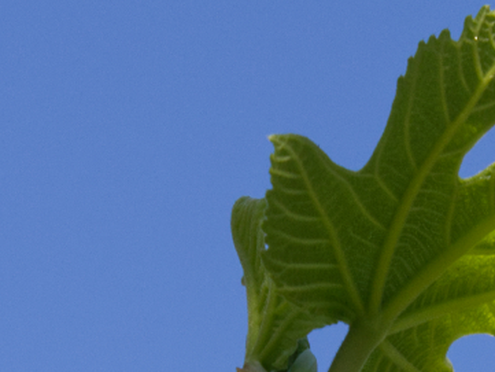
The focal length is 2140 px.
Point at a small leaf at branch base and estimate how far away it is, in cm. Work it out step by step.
Position in the image: (263, 297)
Endpoints: (242, 198), (283, 371)
Apparent size = sqrt((283 - 242)**2 + (371 - 198)**2) = 178 px
Actual size ~ 2.1 cm
Depth = focal length * actual size / apparent size = 2140 * 2.1 / 178 = 25.2 cm
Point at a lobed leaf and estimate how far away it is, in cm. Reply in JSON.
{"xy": [447, 220], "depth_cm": 25.6}
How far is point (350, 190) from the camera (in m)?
0.25
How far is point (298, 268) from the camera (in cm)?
25.0
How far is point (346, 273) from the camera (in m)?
0.25
